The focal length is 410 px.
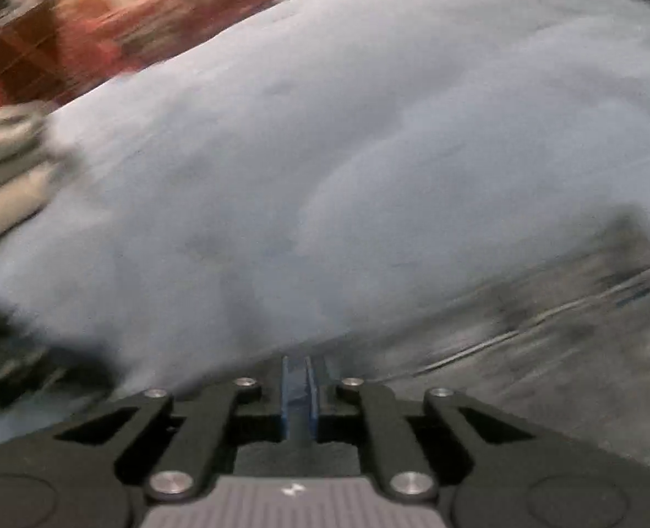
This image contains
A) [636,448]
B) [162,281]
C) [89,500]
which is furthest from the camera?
[162,281]

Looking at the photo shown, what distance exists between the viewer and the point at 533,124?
23.3 centimetres

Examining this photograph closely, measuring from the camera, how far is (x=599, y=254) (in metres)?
0.183

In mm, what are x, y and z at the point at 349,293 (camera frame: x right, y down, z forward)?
(11, 14, 188)

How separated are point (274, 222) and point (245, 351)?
7.1cm

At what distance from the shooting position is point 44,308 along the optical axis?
0.625 feet

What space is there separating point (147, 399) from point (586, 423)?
174mm

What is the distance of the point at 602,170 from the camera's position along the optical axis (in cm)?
20.9

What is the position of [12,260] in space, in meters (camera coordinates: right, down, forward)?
(-0.204, -0.004, 0.213)

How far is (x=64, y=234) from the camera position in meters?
0.217

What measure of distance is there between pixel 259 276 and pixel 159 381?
70mm

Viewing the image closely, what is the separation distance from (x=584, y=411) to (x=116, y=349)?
221 millimetres

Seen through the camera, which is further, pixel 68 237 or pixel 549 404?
pixel 68 237

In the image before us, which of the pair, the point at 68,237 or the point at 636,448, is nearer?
the point at 636,448

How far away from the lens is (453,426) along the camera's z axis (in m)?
0.073

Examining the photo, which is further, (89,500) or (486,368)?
(486,368)

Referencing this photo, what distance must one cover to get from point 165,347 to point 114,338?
2.9cm

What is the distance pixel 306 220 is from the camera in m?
0.211

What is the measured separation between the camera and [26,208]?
0.235 metres

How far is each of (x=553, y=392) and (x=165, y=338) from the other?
181 mm

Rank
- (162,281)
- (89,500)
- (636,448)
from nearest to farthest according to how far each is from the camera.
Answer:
(89,500)
(636,448)
(162,281)

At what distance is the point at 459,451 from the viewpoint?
0.221 feet

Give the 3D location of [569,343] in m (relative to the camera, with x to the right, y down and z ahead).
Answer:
(0.115, 0.036, 0.165)
